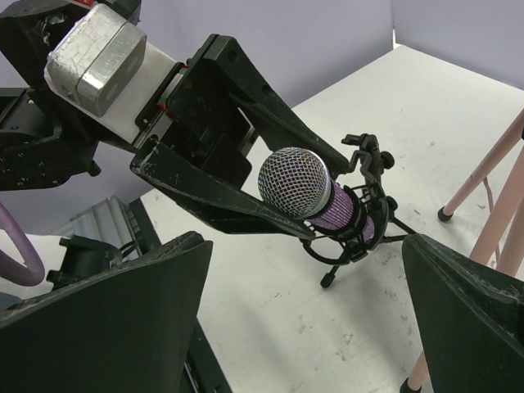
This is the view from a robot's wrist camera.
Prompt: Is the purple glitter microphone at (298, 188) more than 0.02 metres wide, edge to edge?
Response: Yes

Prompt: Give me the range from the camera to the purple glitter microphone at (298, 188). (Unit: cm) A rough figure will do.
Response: Around 24 centimetres

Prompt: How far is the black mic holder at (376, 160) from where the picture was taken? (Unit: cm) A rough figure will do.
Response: Around 39 centimetres

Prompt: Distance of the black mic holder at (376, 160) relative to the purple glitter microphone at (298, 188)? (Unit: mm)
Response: Around 170 millimetres

